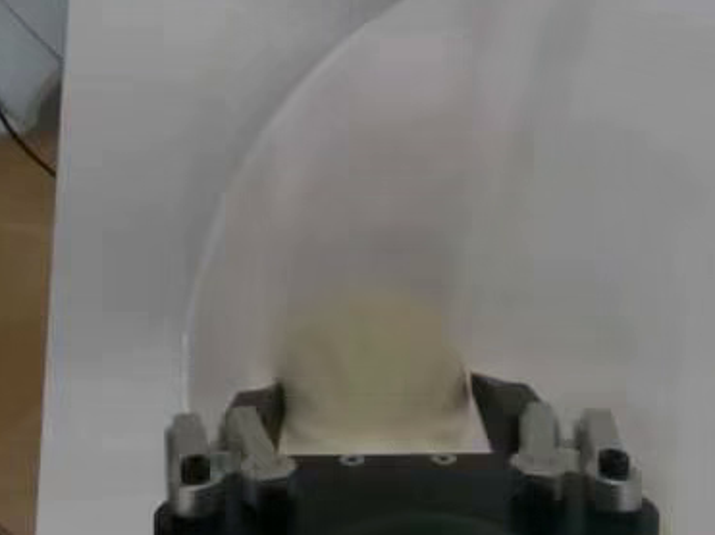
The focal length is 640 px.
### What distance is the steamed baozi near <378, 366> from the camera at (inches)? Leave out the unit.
9.4

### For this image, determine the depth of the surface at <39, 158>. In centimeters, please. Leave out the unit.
94.6

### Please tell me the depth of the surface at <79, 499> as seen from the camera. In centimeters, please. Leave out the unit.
24.8

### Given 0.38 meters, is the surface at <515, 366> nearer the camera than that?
Yes.

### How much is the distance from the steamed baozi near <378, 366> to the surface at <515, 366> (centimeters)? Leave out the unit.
5.7

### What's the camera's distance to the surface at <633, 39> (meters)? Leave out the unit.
0.234

